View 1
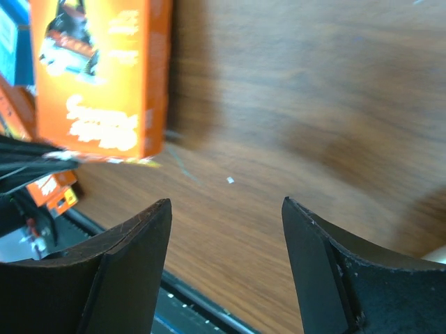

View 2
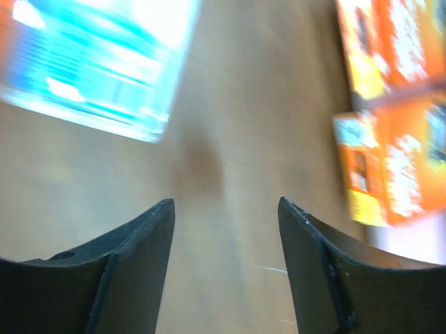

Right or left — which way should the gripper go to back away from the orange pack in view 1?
right
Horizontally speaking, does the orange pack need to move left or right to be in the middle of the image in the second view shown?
left
